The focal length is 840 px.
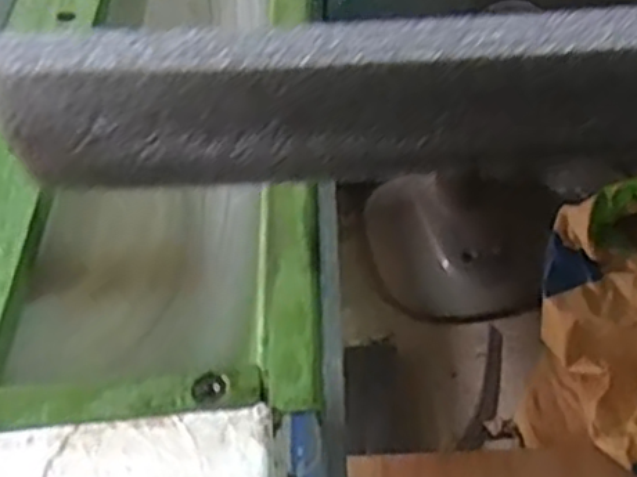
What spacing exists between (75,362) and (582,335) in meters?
0.799

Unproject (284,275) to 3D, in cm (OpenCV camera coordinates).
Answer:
(-1.4, 1.8, 45.7)

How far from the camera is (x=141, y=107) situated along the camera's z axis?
36.3 cm

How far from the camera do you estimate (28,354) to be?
46.4cm

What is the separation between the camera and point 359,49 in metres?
0.337

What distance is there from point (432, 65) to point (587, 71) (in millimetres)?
65

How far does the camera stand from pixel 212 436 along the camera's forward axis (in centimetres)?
35.4

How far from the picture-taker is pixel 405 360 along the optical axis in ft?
4.552

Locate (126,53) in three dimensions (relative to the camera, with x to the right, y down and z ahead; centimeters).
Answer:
(-7.4, -7.6, 35.3)

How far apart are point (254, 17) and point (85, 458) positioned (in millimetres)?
404

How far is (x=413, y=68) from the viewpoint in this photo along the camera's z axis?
333mm

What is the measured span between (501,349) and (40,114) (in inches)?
45.13

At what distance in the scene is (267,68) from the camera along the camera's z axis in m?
0.339

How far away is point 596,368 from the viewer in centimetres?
109.2

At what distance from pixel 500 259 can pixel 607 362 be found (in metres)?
0.401

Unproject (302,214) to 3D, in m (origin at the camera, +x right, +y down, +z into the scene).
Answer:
(-0.006, -0.015, 0.487)

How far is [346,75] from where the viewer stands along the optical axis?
337 millimetres
